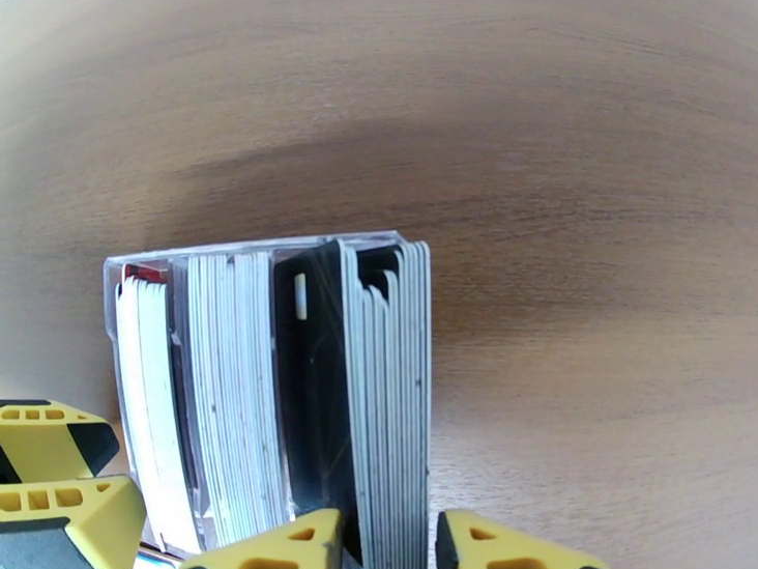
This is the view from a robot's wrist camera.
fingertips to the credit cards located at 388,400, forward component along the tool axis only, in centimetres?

1.1

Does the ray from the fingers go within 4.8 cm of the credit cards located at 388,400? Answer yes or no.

yes

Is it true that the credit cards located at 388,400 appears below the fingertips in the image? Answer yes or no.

no

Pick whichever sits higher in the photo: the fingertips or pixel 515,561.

the fingertips

